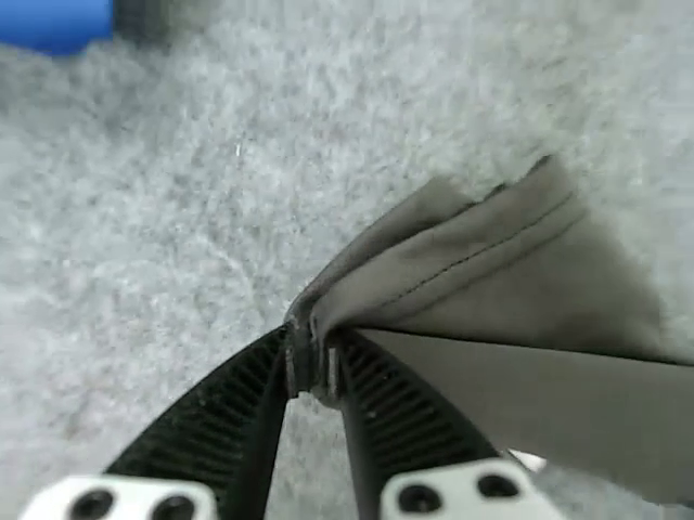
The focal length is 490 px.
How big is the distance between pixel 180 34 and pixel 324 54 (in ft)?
0.126

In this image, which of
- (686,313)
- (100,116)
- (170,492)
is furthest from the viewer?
(686,313)

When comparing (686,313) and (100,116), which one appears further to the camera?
(686,313)

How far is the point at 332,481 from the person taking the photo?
0.525ft

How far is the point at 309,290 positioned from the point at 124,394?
6.2 centimetres

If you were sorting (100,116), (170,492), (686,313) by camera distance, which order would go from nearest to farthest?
1. (170,492)
2. (100,116)
3. (686,313)

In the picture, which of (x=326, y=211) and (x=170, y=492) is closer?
(x=170, y=492)

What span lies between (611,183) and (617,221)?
0.012 meters

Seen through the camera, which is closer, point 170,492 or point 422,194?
point 170,492

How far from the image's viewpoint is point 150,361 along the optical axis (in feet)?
0.474

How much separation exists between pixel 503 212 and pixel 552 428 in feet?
0.236

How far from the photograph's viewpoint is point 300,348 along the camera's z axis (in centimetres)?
12.5

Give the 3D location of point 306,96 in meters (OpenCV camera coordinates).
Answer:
(-0.007, -0.043, 0.137)

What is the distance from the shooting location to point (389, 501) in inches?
2.79

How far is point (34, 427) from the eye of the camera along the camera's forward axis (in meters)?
0.143

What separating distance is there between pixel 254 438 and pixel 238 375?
0.019m

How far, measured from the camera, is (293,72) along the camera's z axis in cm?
13.6

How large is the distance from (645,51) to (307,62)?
100 millimetres

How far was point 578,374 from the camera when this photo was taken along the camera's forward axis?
156mm

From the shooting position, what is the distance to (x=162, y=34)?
130 mm

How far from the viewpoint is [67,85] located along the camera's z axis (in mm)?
128

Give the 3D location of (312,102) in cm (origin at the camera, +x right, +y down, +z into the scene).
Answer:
(-0.6, -4.2, 13.7)

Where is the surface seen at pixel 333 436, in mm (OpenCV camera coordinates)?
(0, 58, 157)
